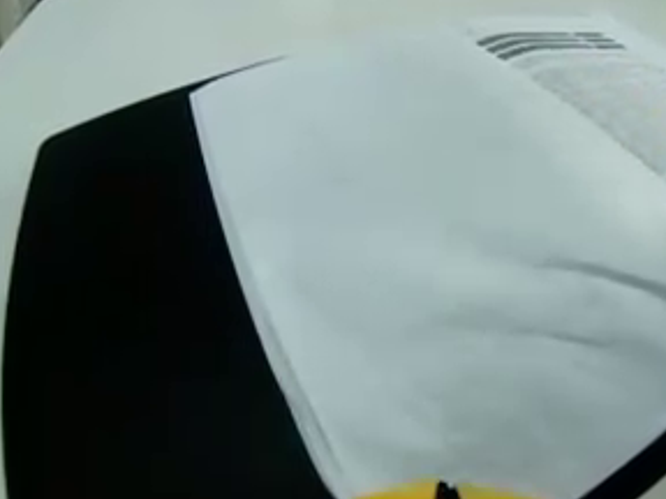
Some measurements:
The camera depth at pixel (472, 202) is 0.191 m.
Relative to the camera, pixel (135, 17) is deeper than pixel (438, 109) by 0.227 m.
The real-world distance between pixel (135, 17) and pixel (472, 202) is approximately 0.467 m.
Out of pixel (283, 336) and pixel (195, 109), the one further from the camera is pixel (195, 109).
The distance from the camera to pixel (158, 206) is 0.217 m.
Judging by eye, pixel (595, 8) is 0.405 m from the camera.
A straight line from pixel (158, 206) to pixel (283, 336) would be 0.100 m long.
